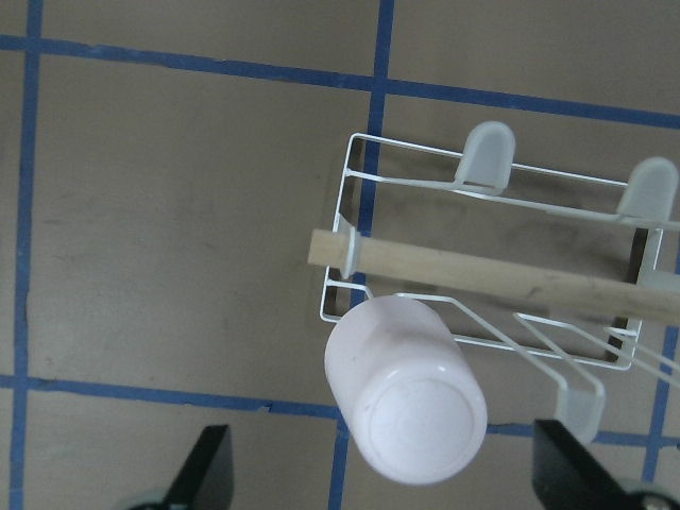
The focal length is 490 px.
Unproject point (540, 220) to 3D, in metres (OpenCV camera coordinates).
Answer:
(0.141, -0.023, 0.356)

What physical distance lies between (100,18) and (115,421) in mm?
286

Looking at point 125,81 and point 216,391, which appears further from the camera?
point 216,391

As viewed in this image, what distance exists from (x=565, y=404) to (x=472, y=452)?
0.147ft

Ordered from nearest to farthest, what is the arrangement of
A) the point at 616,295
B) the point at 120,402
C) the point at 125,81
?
the point at 616,295 < the point at 125,81 < the point at 120,402

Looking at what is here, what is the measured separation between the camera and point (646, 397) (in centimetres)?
37.2

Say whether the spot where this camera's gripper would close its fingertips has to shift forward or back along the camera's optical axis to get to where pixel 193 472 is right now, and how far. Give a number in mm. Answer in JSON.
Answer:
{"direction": "back", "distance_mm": 42}

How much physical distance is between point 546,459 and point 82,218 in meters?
0.331

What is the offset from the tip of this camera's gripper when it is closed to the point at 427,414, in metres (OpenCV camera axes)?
(0.023, 0.008, 0.046)

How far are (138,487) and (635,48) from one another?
484mm

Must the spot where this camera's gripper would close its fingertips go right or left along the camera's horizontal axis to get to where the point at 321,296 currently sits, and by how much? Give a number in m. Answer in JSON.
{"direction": "left", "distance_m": 0.029}

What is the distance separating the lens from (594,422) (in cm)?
20.9

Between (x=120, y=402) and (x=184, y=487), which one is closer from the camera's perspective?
(x=184, y=487)

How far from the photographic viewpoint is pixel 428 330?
0.233m

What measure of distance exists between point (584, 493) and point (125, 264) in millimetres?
322

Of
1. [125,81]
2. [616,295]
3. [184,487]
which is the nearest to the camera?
[184,487]

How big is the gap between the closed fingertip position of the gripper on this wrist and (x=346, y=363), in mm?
79

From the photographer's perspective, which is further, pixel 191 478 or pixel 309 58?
pixel 309 58

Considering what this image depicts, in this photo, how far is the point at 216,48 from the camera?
1.106ft

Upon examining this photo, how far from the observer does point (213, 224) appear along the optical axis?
1.146 ft

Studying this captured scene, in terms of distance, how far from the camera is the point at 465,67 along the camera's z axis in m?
0.344

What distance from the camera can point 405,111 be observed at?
0.345 metres

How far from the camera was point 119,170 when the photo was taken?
13.53 inches

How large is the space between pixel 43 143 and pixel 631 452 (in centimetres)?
49.0

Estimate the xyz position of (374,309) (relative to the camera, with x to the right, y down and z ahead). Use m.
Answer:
(0.015, 0.031, 0.261)

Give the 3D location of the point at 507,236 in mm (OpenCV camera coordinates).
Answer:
(117, -11, 356)

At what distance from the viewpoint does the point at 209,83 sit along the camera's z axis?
0.339m
